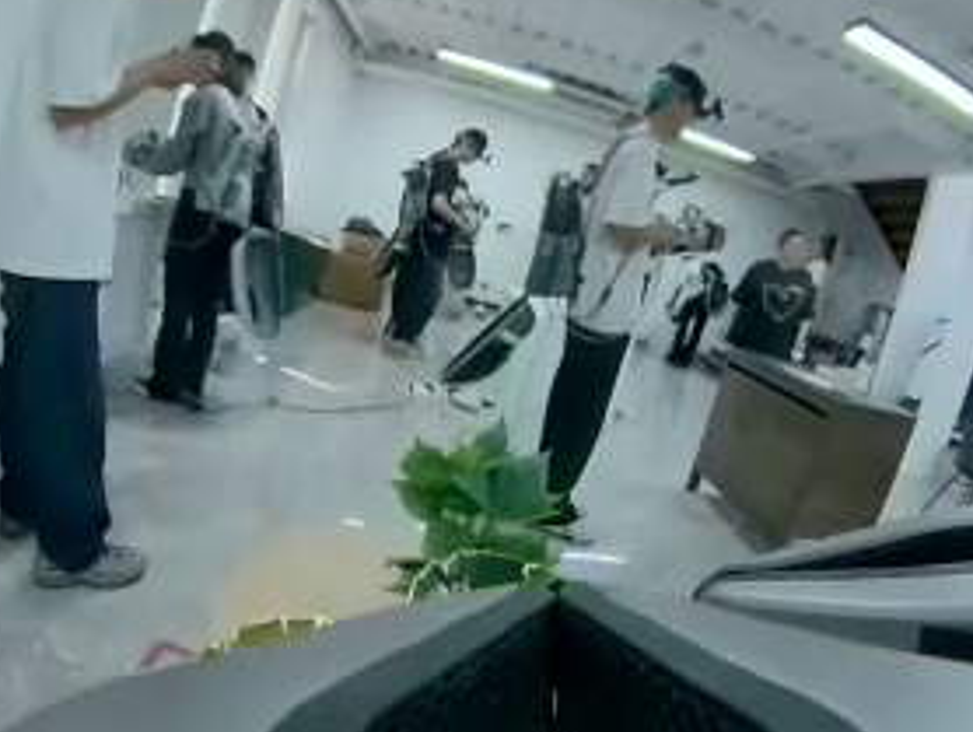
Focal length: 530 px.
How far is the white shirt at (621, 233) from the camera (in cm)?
172.4
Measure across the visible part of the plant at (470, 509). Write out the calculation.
Actual span ≈ 17.0 cm
Edge pixels: (414, 516), (553, 500)
Span in the image = sqrt((553 - 414)^2 + (516 - 500)^2) = 140 px
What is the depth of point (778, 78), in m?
4.017
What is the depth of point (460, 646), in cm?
7.7
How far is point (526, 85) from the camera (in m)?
5.022
